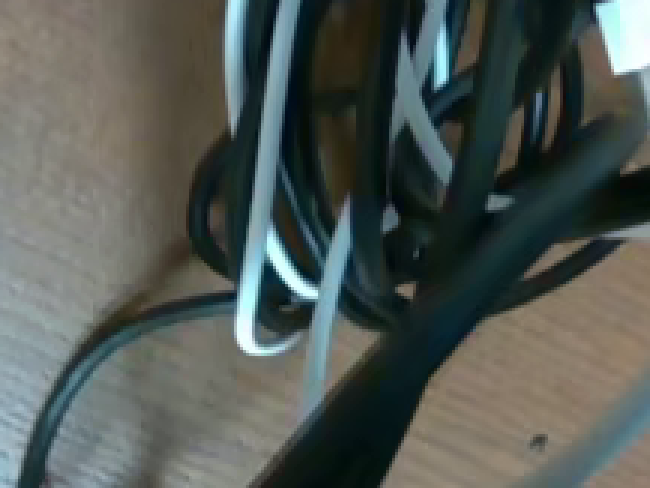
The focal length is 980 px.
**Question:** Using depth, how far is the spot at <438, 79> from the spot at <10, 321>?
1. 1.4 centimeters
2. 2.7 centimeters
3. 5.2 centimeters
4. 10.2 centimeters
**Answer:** 4.

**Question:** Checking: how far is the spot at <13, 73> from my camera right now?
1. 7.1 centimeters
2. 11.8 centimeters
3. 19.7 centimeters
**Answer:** 3.

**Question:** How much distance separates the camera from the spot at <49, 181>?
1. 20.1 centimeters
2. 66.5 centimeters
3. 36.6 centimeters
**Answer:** 1.

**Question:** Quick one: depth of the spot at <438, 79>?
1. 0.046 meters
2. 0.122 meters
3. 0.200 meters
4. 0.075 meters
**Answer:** 3.

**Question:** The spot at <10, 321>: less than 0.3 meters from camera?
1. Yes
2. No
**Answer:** 1.

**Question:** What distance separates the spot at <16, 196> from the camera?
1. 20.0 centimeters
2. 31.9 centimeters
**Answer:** 1.

